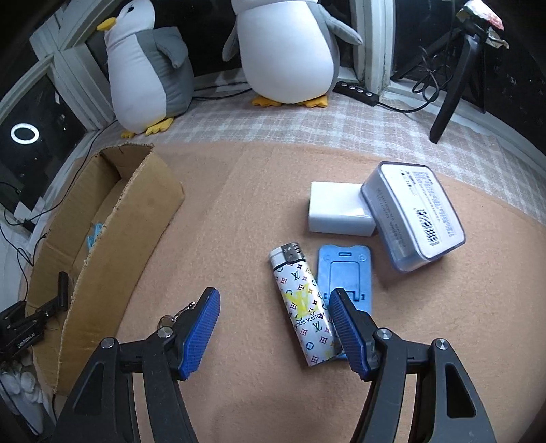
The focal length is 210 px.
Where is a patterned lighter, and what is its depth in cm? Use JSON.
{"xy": [304, 307], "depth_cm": 11.8}
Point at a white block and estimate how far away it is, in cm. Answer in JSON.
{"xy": [338, 213], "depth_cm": 13.4}
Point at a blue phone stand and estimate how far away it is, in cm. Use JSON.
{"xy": [345, 276], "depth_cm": 13.2}
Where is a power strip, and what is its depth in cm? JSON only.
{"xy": [357, 89], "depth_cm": 22.7}
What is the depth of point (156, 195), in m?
0.156
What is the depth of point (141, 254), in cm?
15.9
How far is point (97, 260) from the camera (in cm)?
11.2
